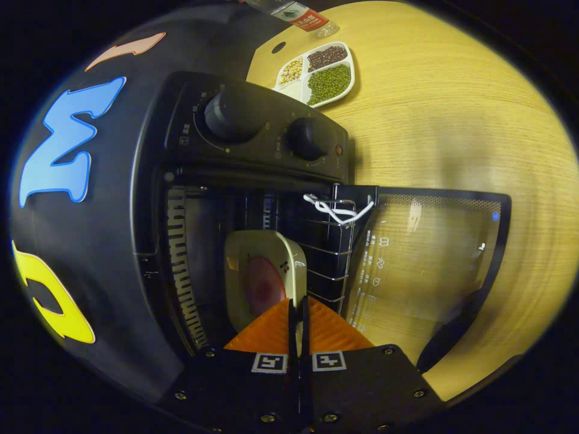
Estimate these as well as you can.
The black electric oven seen at (245, 132) appears at a camera distance of 10 cm.
Looking through the camera, the point at (366, 305) is about 19 cm away.
The point at (380, 89) has a depth from the camera of 15 cm.
The estimated depth of the point at (309, 80) from the camera is 21 cm.
The image puts the point at (333, 263) at a depth of 16 cm.
